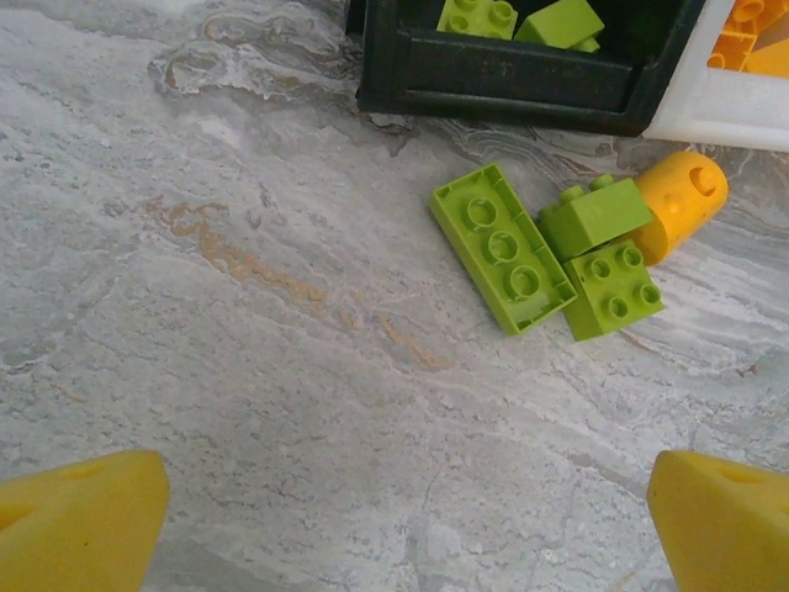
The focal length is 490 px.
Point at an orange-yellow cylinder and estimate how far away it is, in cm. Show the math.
Position in the image: (686, 188)
Endpoints: (645, 173), (695, 230)
Size in the image = √((695 - 645)² + (230 - 173)²) = 76 px
Physical size ≈ 3.1 cm
Distance = focal length × physical size / size in the image = 490 × 3.1 / 76 = 20.0 cm
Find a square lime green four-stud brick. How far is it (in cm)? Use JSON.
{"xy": [568, 24], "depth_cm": 19.6}
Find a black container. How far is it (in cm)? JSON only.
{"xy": [421, 70], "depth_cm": 17.0}
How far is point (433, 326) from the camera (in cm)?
18.7
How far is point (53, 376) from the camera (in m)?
0.153
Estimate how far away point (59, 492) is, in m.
0.072
